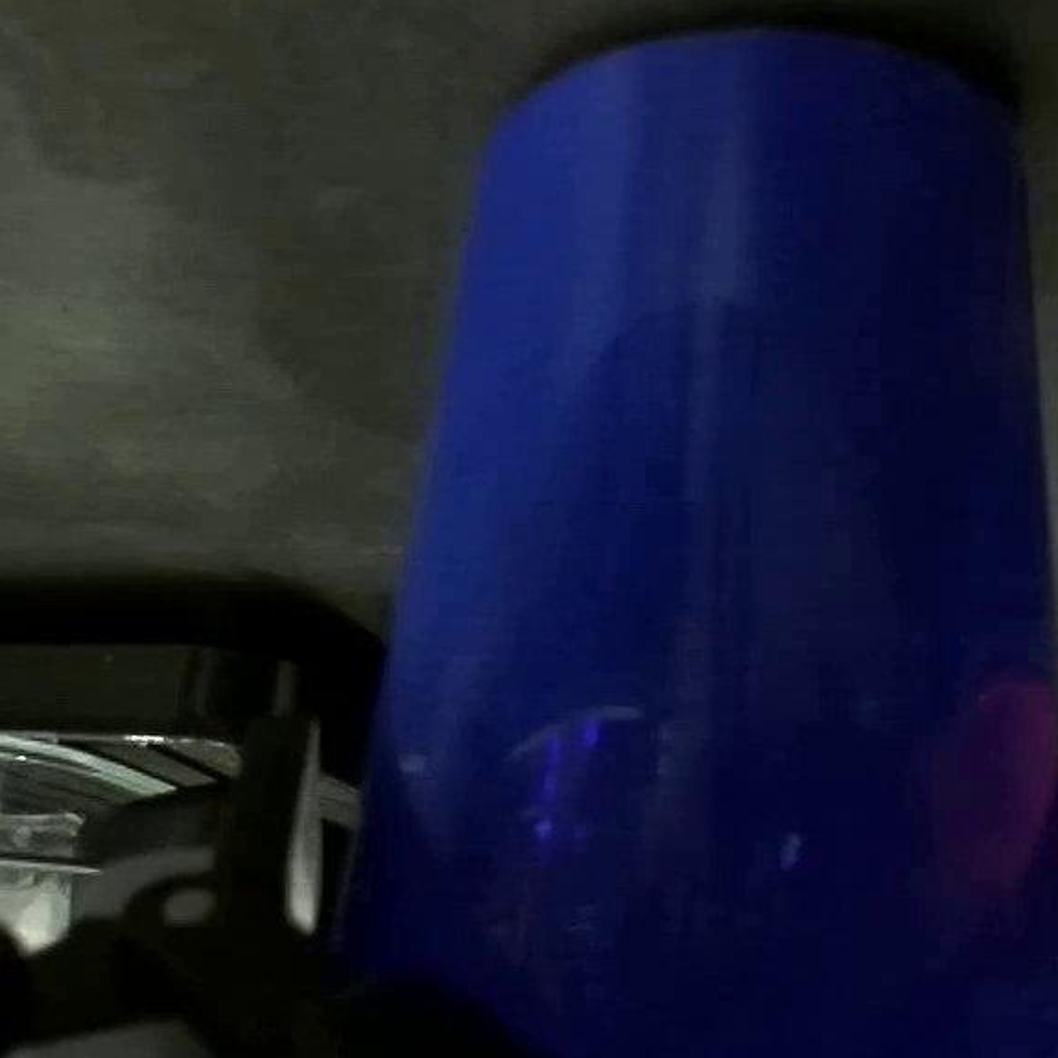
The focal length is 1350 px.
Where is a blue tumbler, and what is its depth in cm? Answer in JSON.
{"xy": [721, 841], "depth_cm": 11.2}
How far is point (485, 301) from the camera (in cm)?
14.9
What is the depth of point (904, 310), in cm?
13.0
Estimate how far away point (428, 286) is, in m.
0.202
